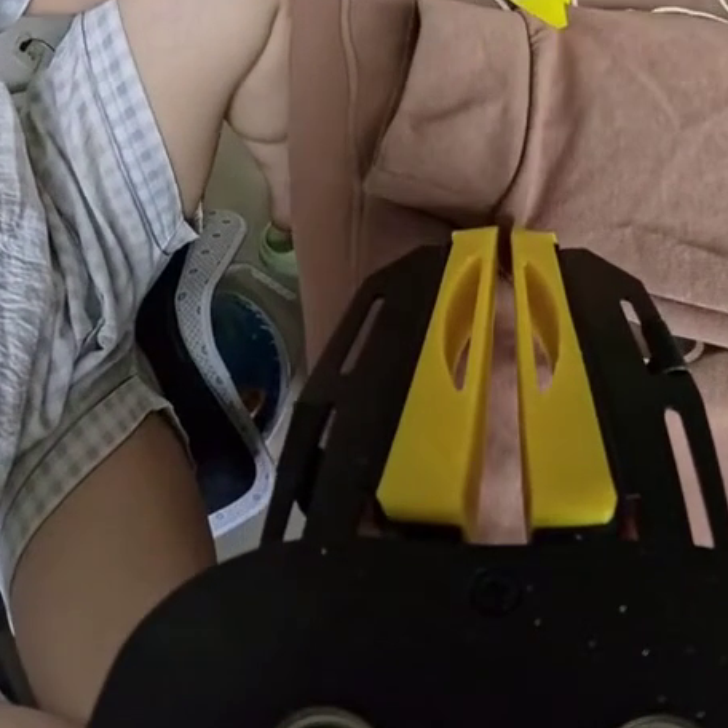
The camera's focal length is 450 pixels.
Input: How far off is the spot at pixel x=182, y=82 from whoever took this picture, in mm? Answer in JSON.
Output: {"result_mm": 315}
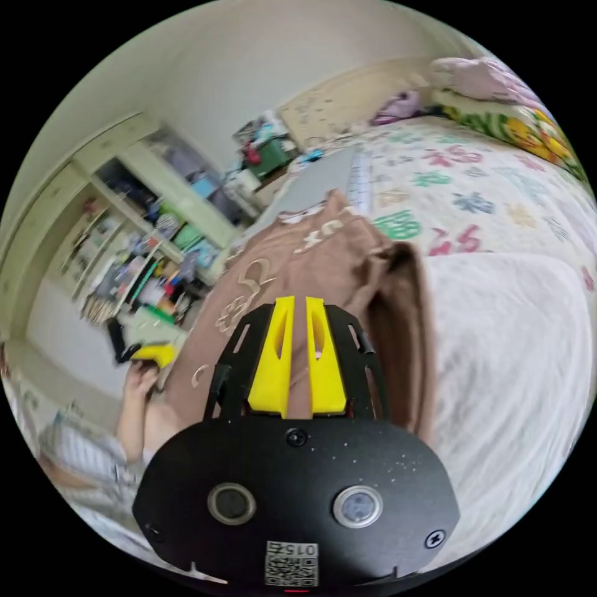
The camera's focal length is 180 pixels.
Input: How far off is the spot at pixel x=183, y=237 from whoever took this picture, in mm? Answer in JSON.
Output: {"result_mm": 1759}
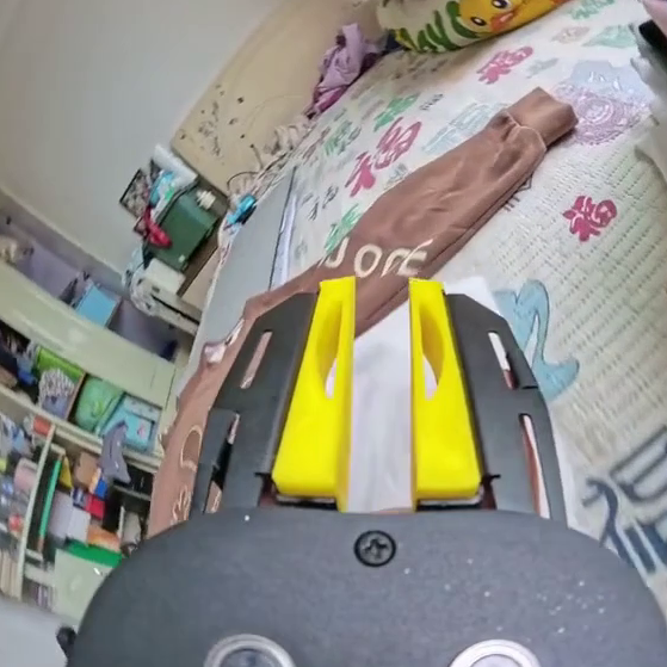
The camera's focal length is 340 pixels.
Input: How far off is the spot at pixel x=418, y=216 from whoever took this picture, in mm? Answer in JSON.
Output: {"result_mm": 375}
